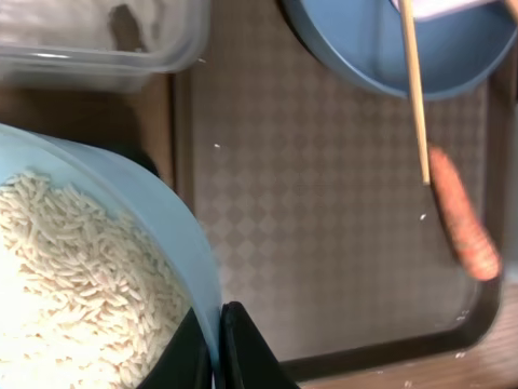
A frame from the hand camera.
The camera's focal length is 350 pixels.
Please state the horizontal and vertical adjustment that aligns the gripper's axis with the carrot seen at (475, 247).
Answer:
right: 21.9 centimetres, down: 9.4 centimetres
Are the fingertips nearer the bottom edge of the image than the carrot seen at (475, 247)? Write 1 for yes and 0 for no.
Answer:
1
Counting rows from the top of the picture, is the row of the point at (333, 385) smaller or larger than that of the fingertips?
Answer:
larger
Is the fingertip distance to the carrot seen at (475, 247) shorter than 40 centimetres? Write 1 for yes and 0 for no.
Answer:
1
